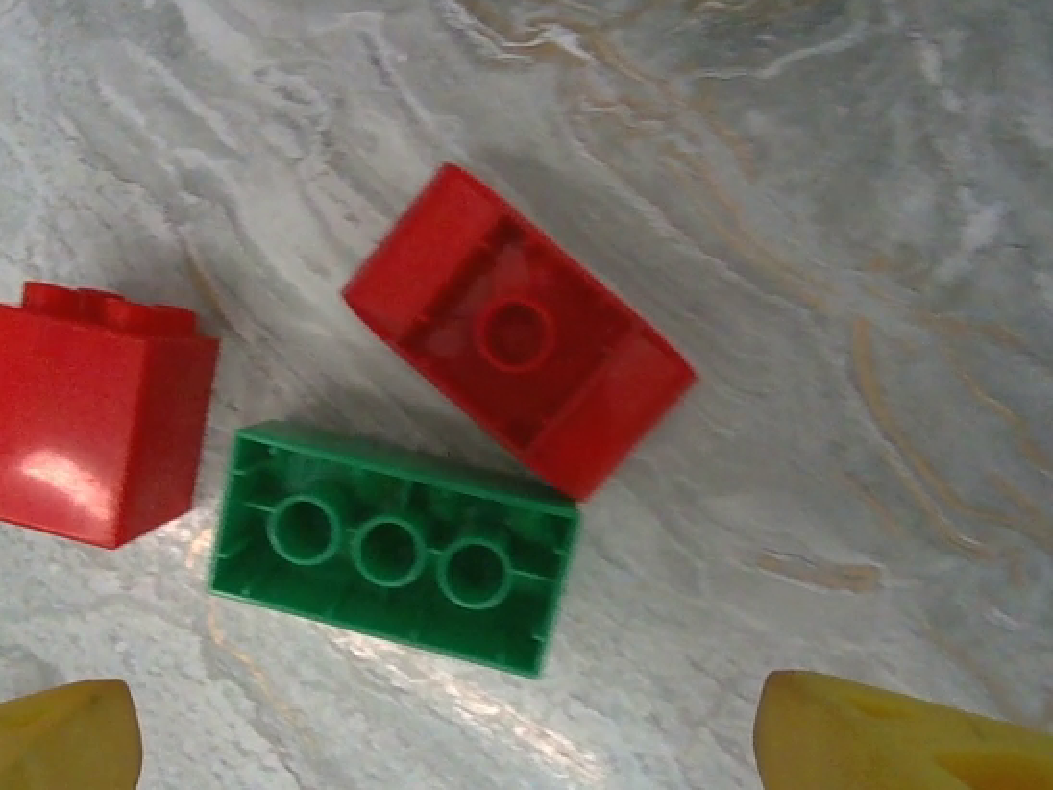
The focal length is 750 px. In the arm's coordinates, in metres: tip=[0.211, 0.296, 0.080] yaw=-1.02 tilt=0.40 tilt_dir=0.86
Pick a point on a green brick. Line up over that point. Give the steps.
Green brick: pixel (364, 535)
Going straight down, the gripper lands at: (477, 609)
Gap right in the image ≈ -0.020 m
Gap up in the image ≈ 0.013 m
Image right, in the arm's axes = (cos(yaw), sin(yaw)) = (cos(-1.02), sin(-1.02)) = (0.523, -0.852)
Image up, in the arm's axes = (-sin(yaw), cos(yaw)) = (0.852, 0.523)
Move = gap right × image right + gap up × image up = -0.020 × (0.523, -0.852) + 0.013 × (0.852, 0.523) = (0.001, 0.024) m
Goal = tip + move = (0.211, 0.296) + (0.001, 0.024) = (0.212, 0.320) m
Distance to move = √(0.001² + 0.024²) = 0.024 m
Lined up before the move (within 0.02 m)? 0.024 ≥ 0.02, so no
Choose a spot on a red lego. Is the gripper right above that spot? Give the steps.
Red lego: pixel (465, 289)
Going straight down, the gripper lands at: (477, 609)
Gap right in the image ≈ 0.000 m
Gap up in the image ≈ 0.057 m
Image right, in the arm's axes = (cos(yaw), sin(yaw)) = (cos(-1.02), sin(-1.02)) = (0.523, -0.852)
Image up, in the arm's axes = (-sin(yaw), cos(yaw)) = (0.852, 0.523)
Move = gap right × image right + gap up × image up = 0.000 × (0.523, -0.852) + 0.057 × (0.852, 0.523) = (0.049, 0.030) m
Goal = tip + move = (0.211, 0.296) + (0.049, 0.030) = (0.260, 0.326) m
Distance to move = √(0.049² + 0.030²) = 0.057 m
Lined up (within 0.02 m)? 0.057 ≥ 0.02, so no
